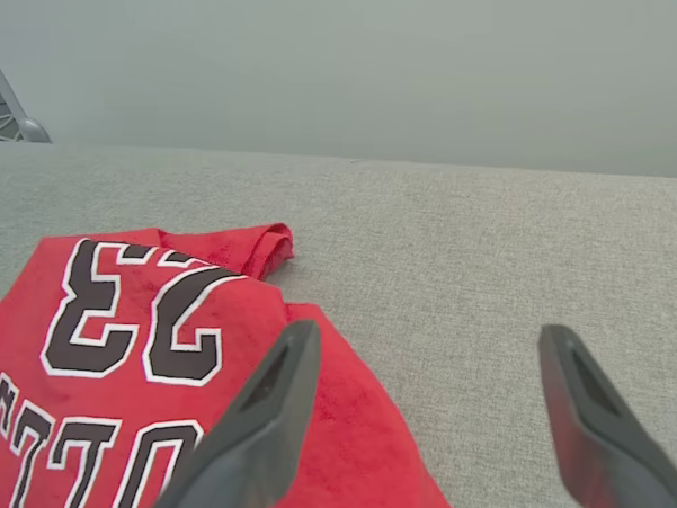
Operator: Which is closer: pixel <156, 336>, pixel <384, 21>?
Robot: Pixel <156, 336>
Operator: Which has the larger depth value, the garment located at <61, 446> or pixel <464, 205>?
Robot: Pixel <464, 205>
Operator: How far away does pixel <261, 402> sit from the point where this was shot? Roughly is fine. Write numbers in words.
Robot: Nine centimetres
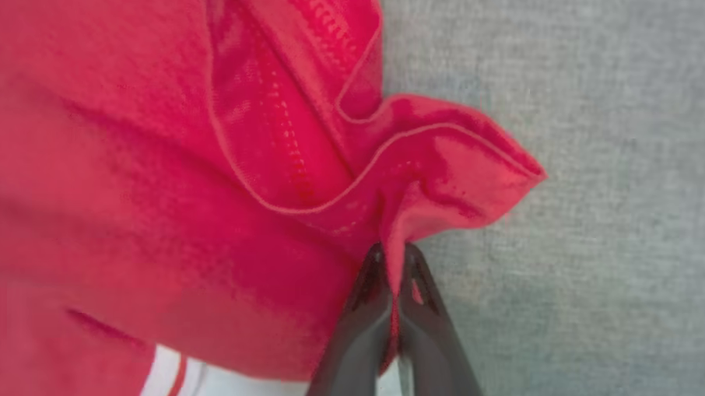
Operator: How far away does the garment located at <76, 95> sit from the point where this was shot? Roughly is fine. Write numbers in words.
Robot: Ten centimetres
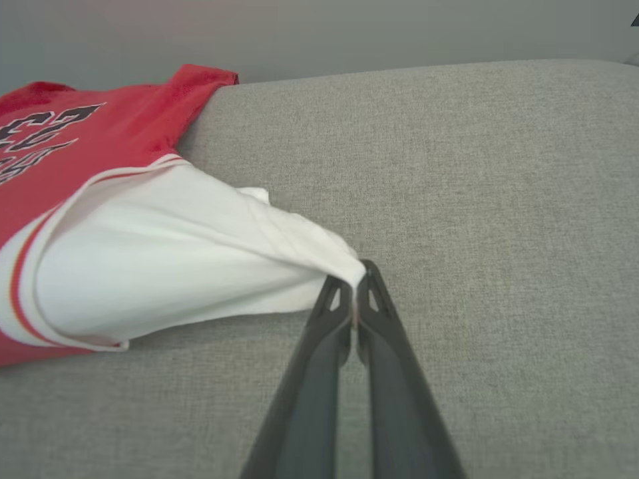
Operator: How far away does pixel <243, 282> sit from the point where this was shot? Roughly is fine. Write numbers in words.
Robot: Thirteen centimetres
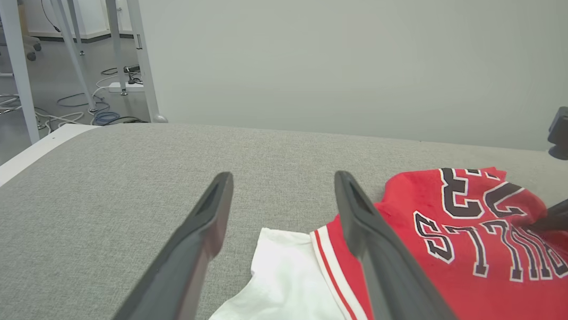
Operator: How far away does pixel <29, 160> sit from the point where this was shot? Roughly is fine. Write numbers in words.
Robot: Sixty-three centimetres
